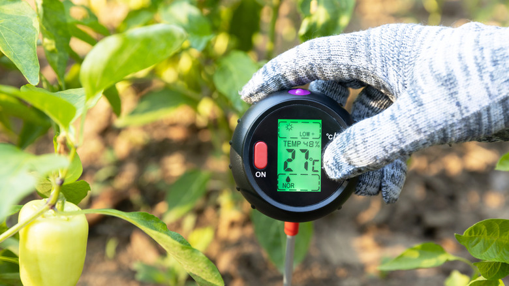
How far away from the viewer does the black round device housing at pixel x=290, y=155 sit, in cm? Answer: 34.9 cm.
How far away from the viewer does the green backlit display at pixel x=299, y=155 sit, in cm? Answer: 34.9 cm.
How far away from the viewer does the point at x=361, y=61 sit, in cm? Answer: 33.9 cm.
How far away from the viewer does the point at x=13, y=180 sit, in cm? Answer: 24.3 cm.
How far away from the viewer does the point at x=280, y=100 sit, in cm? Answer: 34.4 cm.
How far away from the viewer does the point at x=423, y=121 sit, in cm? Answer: 30.3 cm.
